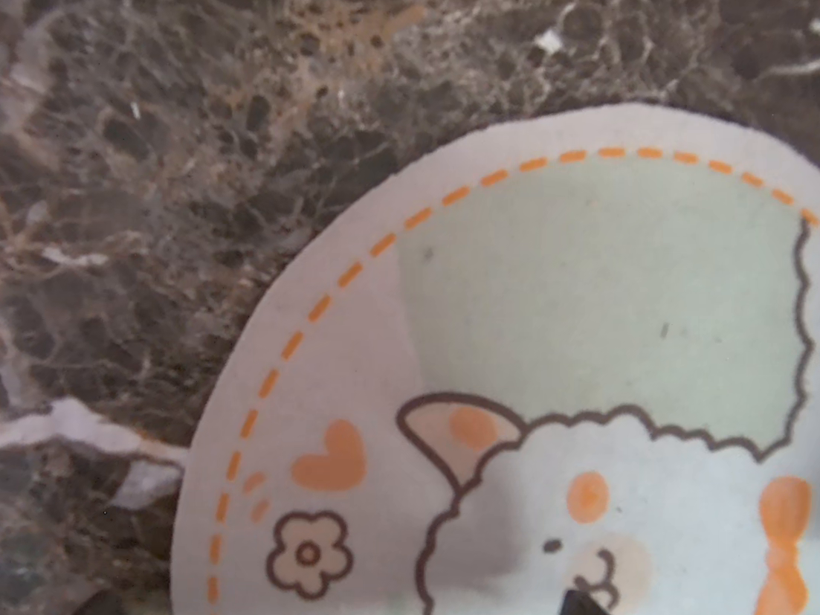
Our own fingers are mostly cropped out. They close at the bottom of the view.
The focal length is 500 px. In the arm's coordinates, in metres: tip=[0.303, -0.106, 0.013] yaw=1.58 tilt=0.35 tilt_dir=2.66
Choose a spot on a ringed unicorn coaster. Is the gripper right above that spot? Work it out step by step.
Ringed unicorn coaster: at (584, 369)
Where the gripper would land: (340, 603)
Gap right in the image ≈ 0.049 m
Gap up in the image ≈ 0.043 m
Image right, in the arm's axes = (cos(yaw), sin(yaw)) = (cos(1.58), sin(1.58)) = (-0.009, 1.000)
Image up, in the arm's axes = (-sin(yaw), cos(yaw)) = (-1.000, -0.009)
Move = gap right × image right + gap up × image up = 0.049 × (-0.009, 1.000) + 0.043 × (-1.000, -0.009) = (-0.043, 0.049) m
Goal = tip + move = (0.303, -0.106) + (-0.043, 0.049) = (0.260, -0.057) m
Distance to move = √((-0.043)² + 0.049²) = 0.065 m
Lined up (within 0.02 m)? 0.065 ≥ 0.02, so no
